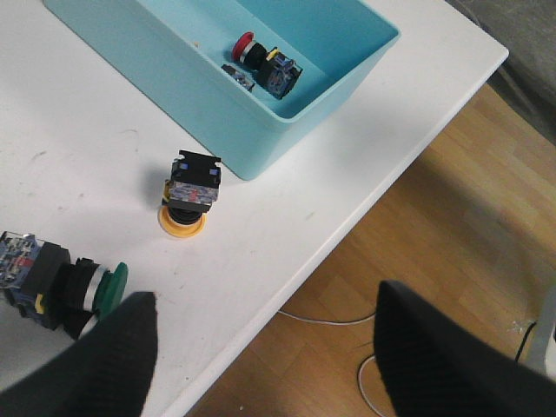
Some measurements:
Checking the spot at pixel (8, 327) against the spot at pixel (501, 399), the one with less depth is the spot at pixel (501, 399).
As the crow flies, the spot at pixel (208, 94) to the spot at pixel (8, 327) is 22.4 centimetres.
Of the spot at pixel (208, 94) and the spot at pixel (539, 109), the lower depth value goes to the spot at pixel (208, 94).
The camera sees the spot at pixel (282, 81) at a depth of 47.8 centimetres.
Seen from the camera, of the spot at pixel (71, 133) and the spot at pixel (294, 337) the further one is the spot at pixel (294, 337).
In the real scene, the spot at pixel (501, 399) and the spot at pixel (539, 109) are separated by 91.8 centimetres, point to point.
